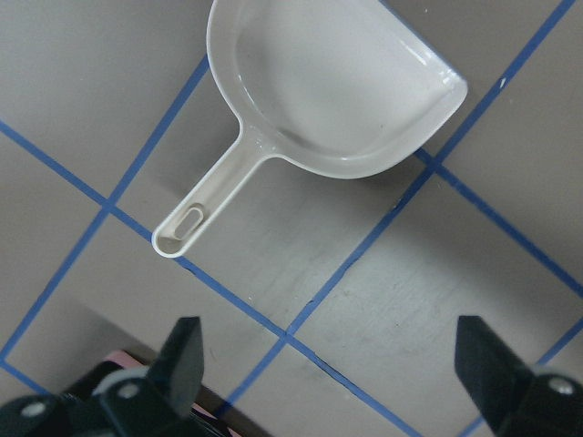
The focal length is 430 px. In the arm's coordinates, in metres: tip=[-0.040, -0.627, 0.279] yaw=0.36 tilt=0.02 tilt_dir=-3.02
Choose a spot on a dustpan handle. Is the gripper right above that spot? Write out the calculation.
Dustpan handle: pixel (211, 195)
Going straight down, the gripper lands at: (323, 200)
Error right in the picture: about -0.097 m
Error up in the picture: about 0.016 m
Picture right, in the arm's axes = (cos(yaw), sin(yaw)) = (cos(0.36), sin(0.36)) = (0.936, 0.352)
Picture up, in the arm's axes = (-sin(yaw), cos(yaw)) = (-0.352, 0.936)
Move = error right * picture right + error up * picture up = -0.097 * (0.936, 0.352) + 0.016 * (-0.352, 0.936) = (-0.096, -0.019) m
New position = tip + move = (-0.040, -0.627) + (-0.096, -0.019) = (-0.136, -0.646) m
Length of the move = sqrt((-0.096)^2 + (-0.019)^2) = 0.098 m
Lined up (within 0.02 m)? 0.098 >= 0.02, so no
